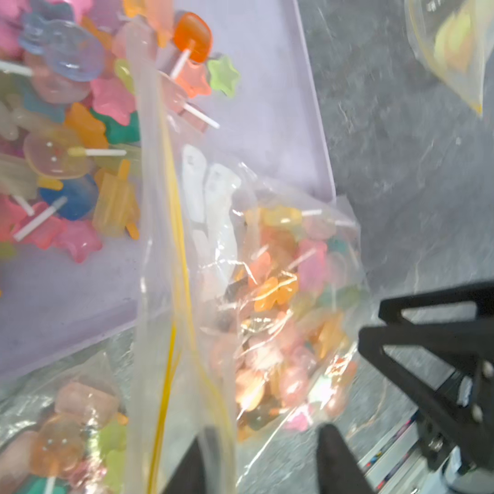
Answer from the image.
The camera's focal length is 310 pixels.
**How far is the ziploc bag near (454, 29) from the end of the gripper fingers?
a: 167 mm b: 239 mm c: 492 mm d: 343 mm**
d

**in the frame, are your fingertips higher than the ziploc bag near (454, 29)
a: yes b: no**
b

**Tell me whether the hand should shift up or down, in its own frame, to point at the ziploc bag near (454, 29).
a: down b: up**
b

